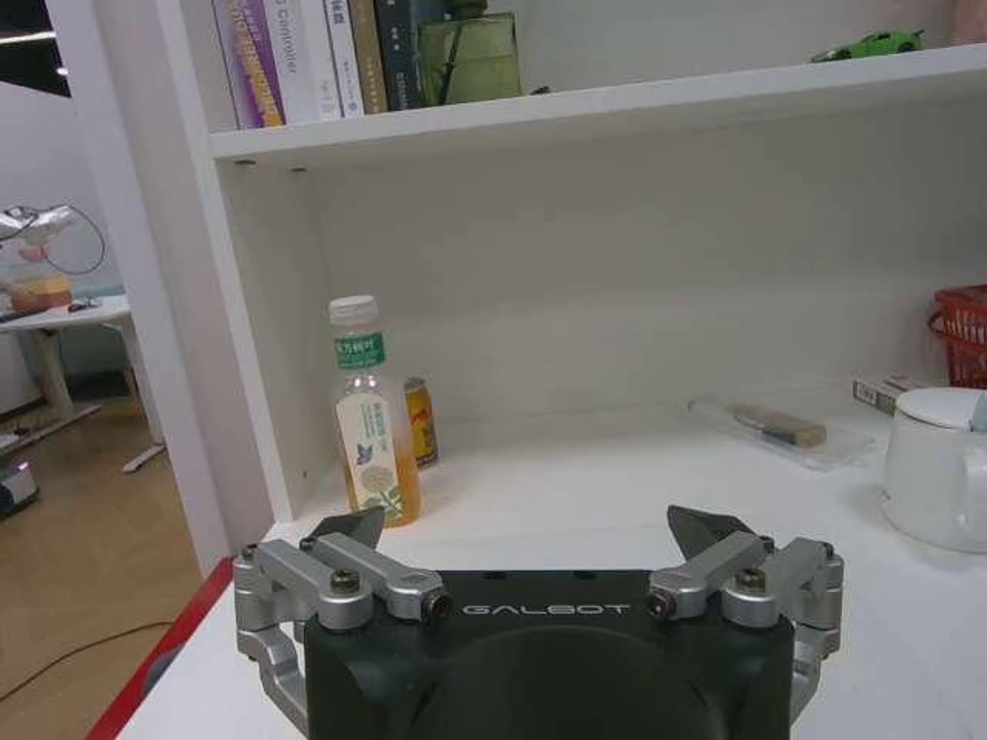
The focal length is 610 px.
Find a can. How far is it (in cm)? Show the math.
Pixel: (420, 392)
Edges: (415, 379), (428, 464)
Size in the image = √((428 - 415)² + (464 - 379)²) = 86 px
True size ≈ 9.3 cm
Depth = focal length × true size / size in the image = 610 × 9.3 / 86 = 66.0 cm
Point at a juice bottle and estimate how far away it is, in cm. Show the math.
Pixel: (367, 400)
Edges: (334, 418), (404, 406)
Size in the image = √((404 - 334)² + (418 - 406)²) = 71 px
True size ≈ 5.9 cm
Depth = focal length × true size / size in the image = 610 × 5.9 / 71 = 50.7 cm
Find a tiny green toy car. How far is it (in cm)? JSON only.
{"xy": [889, 42], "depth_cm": 48.5}
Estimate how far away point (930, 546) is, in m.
0.434
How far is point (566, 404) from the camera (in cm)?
78.1
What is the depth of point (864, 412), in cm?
68.2
